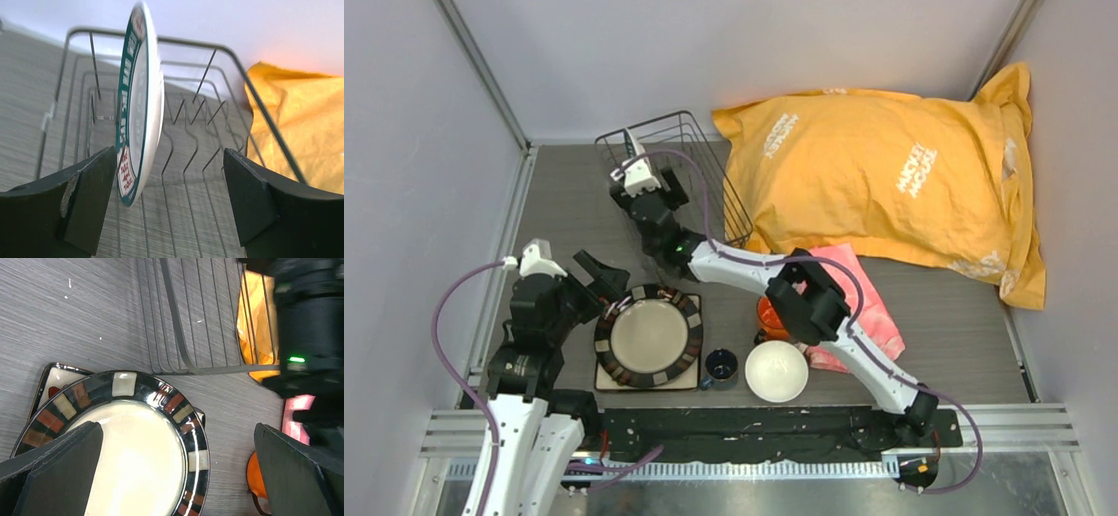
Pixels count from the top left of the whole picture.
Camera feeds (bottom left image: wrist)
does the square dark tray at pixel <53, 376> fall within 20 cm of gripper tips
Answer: Yes.
